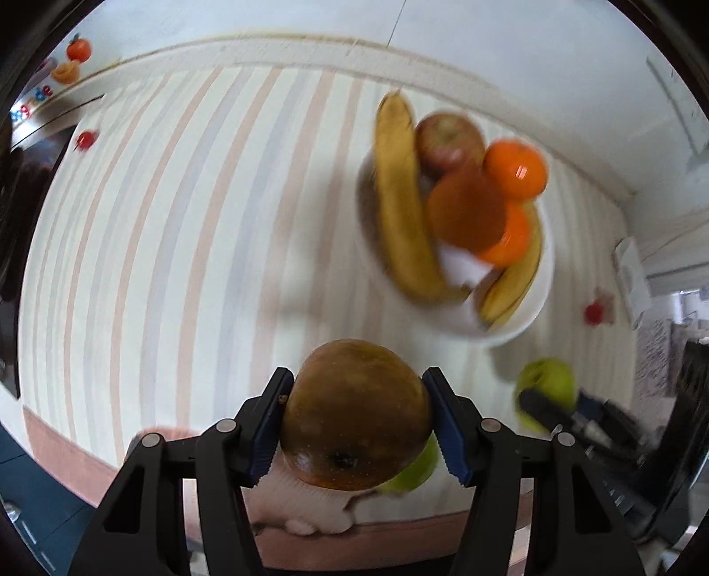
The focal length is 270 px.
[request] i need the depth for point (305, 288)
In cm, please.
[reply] 21.9cm
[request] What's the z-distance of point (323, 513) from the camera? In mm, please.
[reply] 198mm
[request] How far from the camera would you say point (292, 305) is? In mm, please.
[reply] 216mm
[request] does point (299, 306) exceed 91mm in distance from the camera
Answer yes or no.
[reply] yes
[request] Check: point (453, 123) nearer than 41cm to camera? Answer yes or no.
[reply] yes
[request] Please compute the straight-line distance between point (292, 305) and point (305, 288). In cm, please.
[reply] 1.8cm
